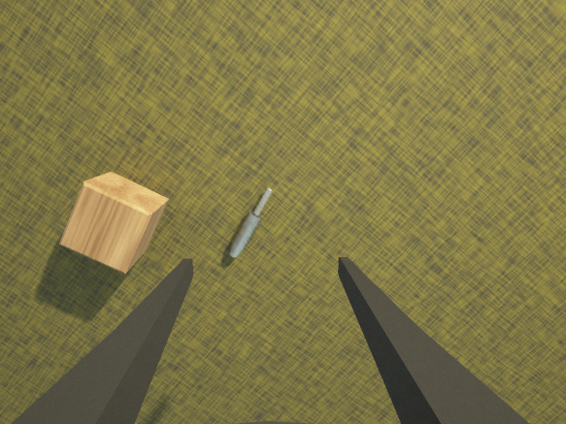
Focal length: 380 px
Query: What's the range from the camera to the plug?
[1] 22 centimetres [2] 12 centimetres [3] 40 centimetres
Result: [1]
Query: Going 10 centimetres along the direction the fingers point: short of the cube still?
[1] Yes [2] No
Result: [2]
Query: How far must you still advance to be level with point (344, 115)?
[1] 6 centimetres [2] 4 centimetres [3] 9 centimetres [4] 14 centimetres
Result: [3]
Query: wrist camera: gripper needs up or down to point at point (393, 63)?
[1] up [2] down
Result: [1]
